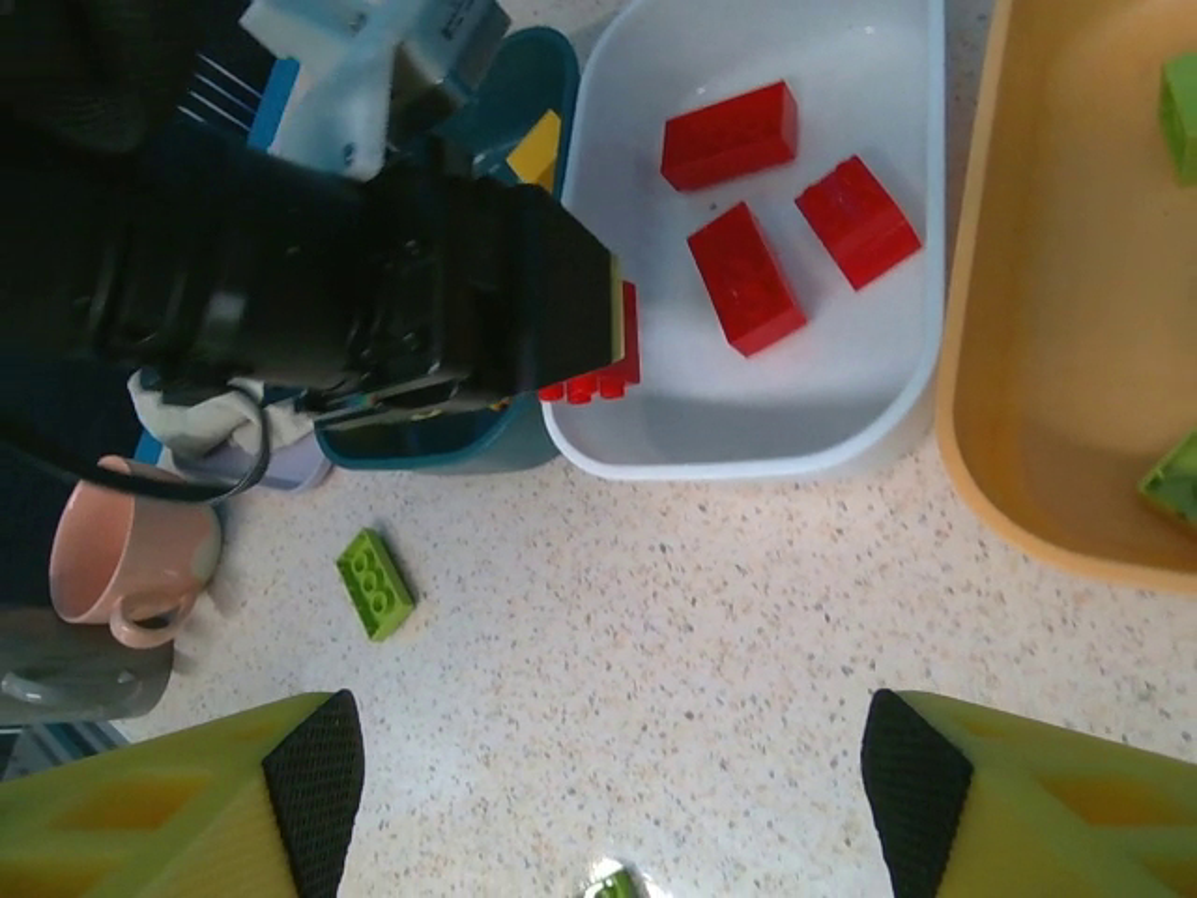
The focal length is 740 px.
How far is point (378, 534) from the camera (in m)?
0.46
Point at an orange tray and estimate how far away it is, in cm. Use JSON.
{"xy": [1070, 347], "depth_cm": 26.4}
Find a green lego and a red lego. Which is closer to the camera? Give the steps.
Green lego: at (384, 603), depth ≈ 42.5 cm
Red lego: at (741, 135), depth ≈ 34.3 cm
Depths: 34.3 < 42.5
Closer to the camera: red lego
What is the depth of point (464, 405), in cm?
19.3
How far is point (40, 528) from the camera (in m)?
0.65
